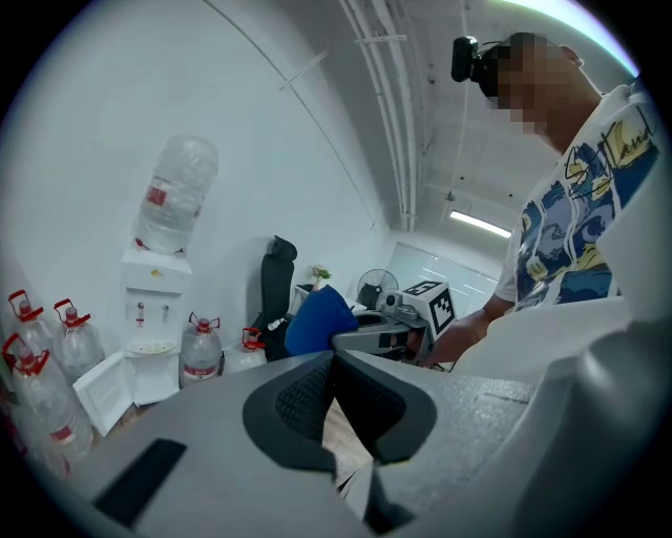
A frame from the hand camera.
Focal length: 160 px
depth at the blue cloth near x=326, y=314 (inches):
7.4
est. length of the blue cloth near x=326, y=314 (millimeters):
89
